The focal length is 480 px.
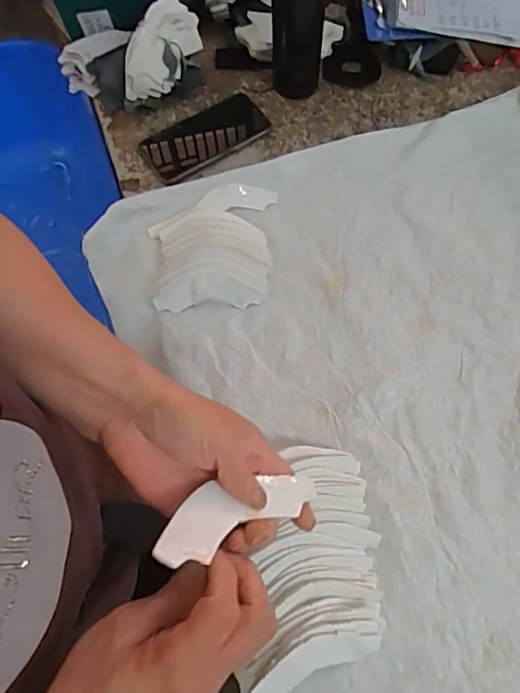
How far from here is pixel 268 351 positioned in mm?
540

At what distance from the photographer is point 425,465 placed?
494 mm

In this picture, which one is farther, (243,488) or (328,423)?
(328,423)

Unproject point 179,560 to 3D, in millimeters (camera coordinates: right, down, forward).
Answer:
(-38, 105, 255)

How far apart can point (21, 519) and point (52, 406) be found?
0.07 m

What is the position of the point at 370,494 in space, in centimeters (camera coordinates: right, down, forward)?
(11.3, 14.6, 48.7)

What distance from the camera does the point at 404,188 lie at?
58.3 cm

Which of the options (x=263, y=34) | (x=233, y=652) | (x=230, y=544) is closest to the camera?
(x=233, y=652)

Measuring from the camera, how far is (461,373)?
1.710 ft

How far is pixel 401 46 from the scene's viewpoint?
635mm

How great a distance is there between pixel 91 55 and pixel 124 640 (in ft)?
2.16

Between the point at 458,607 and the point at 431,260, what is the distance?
363mm

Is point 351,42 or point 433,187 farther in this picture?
point 351,42

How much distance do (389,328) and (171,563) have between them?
1.204 feet

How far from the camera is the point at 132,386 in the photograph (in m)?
0.30

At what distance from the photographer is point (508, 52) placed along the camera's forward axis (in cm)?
64.6

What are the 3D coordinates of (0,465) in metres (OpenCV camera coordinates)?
(-0.112, 0.051, 0.231)

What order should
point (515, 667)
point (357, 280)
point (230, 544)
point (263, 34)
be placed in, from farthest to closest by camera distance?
point (263, 34)
point (357, 280)
point (515, 667)
point (230, 544)

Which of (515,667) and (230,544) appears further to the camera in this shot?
(515,667)

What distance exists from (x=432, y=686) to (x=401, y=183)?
53.1cm

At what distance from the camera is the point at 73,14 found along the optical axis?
0.63 metres

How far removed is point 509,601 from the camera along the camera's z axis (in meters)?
0.45

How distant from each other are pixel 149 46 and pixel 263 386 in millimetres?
434
